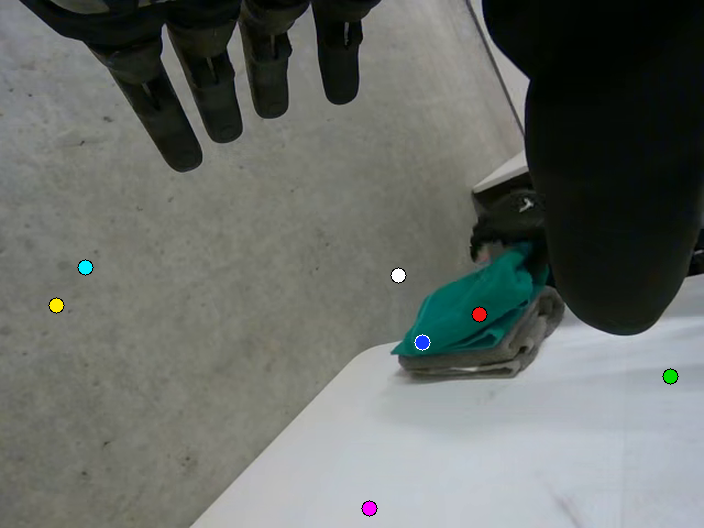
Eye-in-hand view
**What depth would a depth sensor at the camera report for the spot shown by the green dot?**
The camera is 43.2 cm from the spot shown by the green dot.

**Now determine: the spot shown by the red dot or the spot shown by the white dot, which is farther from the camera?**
The spot shown by the white dot is deeper.

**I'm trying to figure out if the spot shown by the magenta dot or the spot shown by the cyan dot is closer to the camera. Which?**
The spot shown by the magenta dot is closest.

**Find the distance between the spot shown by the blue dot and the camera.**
I'd estimate 63.5 cm.

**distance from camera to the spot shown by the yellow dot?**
I'd estimate 56.2 cm.

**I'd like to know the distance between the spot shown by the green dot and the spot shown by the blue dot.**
Close to 29.8 cm.

